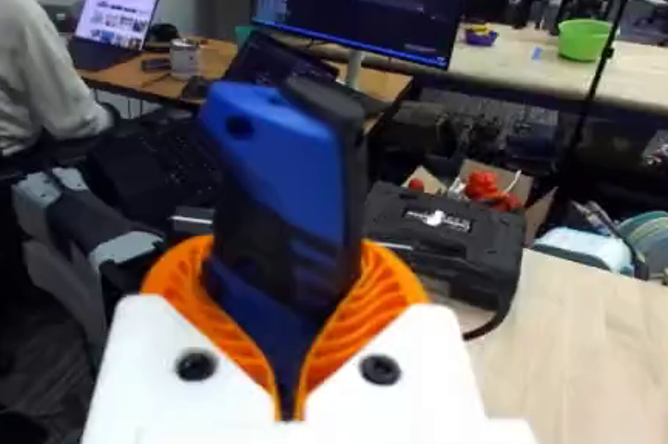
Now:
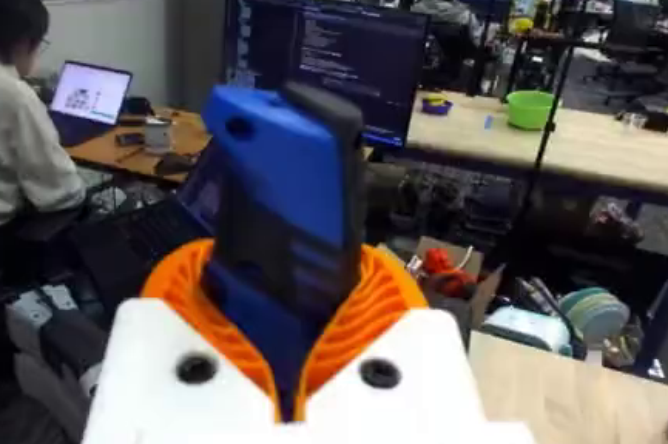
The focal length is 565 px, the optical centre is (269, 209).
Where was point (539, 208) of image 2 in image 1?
[587, 147]
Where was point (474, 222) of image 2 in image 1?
[516, 160]
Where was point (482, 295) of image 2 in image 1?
[531, 218]
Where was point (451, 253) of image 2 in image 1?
[497, 176]
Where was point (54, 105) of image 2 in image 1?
[79, 31]
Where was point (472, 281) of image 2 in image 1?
[520, 205]
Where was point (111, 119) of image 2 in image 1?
[137, 45]
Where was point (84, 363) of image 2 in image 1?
[94, 242]
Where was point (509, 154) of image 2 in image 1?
[560, 85]
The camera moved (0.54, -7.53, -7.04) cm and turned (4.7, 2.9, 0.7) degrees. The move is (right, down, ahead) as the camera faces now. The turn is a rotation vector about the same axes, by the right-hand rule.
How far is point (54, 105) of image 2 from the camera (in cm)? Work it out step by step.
In image 1: (79, 31)
Lens distortion: small
With the camera's turn undone = (79, 31) rotated by (-4.7, -2.9, -0.7) degrees = (49, 80)
Disparity in y = 80 - 105 = -25 px
Pixels from centre = 80 - 209 = -129 px
Depth = (focal length * move down - pixels from centre * move ahead) / disparity = (565 * (-7.53) - (-129) * (-7.04)) / (-25) = (-4254.45 - 908.16) / (-25) = -5162.61 / (-25) = 206.5 cm
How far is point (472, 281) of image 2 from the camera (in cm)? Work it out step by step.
In image 1: (520, 205)
Lens distortion: small
With the camera's turn undone = (520, 205) rotated by (-4.7, -2.9, -0.7) degrees = (487, 248)
Disparity in y = 248 - 281 = -33 px
Pixels from centre = 248 - 209 = 39 px
Depth = (focal length * move down - pixels from centre * move ahead) / disparity = (565 * (-7.53) - 39 * (-7.04)) / (-33) = (-4254.45 - (-274.56)) / (-33) = -3979.89 / (-33) = 120.6 cm
